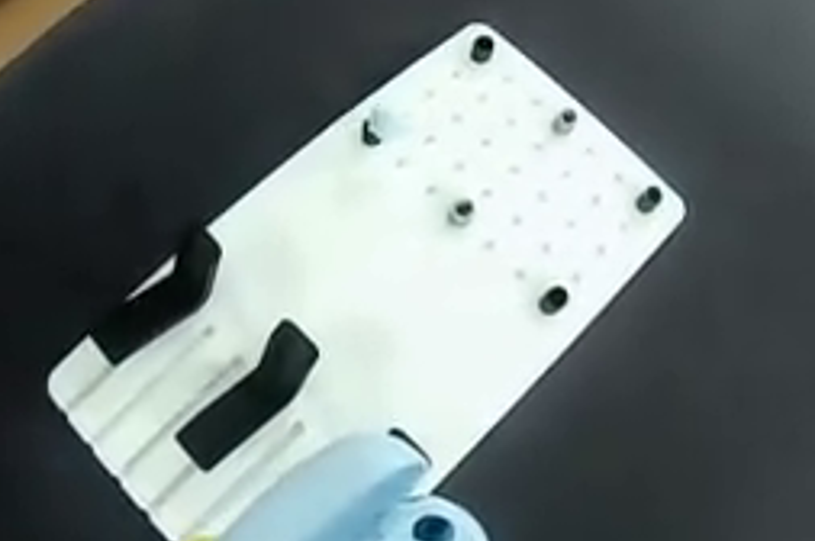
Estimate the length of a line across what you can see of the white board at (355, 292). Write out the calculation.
True size ~ 15.8 cm
Opposite edges: (259, 186), (484, 434)
Size in the image = sqrt((484 - 259)**2 + (434 - 186)**2) = 335 px
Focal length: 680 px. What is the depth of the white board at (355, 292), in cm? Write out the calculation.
Distance = focal length * true size / size in the image = 680 * 15.8 / 335 = 32.1 cm
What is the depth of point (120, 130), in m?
0.31
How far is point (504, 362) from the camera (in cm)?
31.1
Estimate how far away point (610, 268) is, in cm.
33.1
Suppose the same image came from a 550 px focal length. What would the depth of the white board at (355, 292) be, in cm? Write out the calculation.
Distance = focal length * true size / size in the image = 550 * 15.8 / 335 = 25.9 cm
